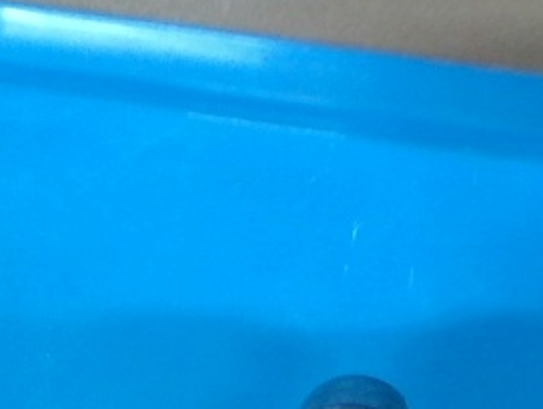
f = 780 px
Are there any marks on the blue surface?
Yes, it has a few small, pale scratch-like marks.
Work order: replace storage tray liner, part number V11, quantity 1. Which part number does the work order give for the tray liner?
The work order gives the part number as V11.
Let me know the depth of the tray floor located at (x=53, y=319). (in meters) Leave out the unit.
0.240
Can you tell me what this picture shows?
It's a close-up of a smooth, bright blue surface with a raised edge, a strip of brown beyond it, and a dark rounded object poking in at the bottom.
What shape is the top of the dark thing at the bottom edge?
Rounded, like a dome
